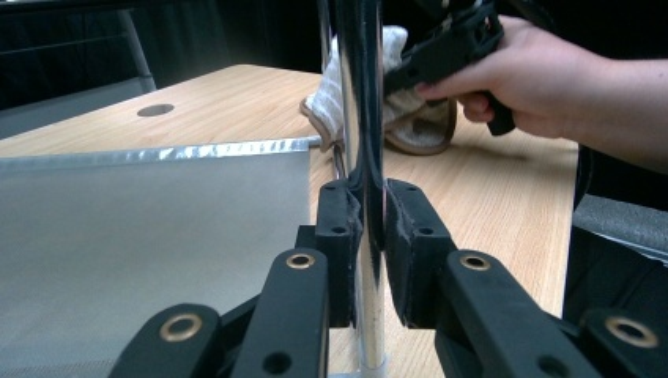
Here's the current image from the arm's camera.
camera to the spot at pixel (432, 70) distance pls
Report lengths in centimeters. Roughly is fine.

28 centimeters.

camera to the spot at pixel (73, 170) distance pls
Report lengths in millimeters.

350 millimeters.

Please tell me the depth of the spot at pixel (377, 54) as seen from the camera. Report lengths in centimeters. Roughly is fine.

8 centimeters.

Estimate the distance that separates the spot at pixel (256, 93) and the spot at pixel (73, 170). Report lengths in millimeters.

271 millimeters.

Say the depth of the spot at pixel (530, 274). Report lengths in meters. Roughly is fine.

0.21 meters.

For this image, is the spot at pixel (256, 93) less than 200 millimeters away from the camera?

No.

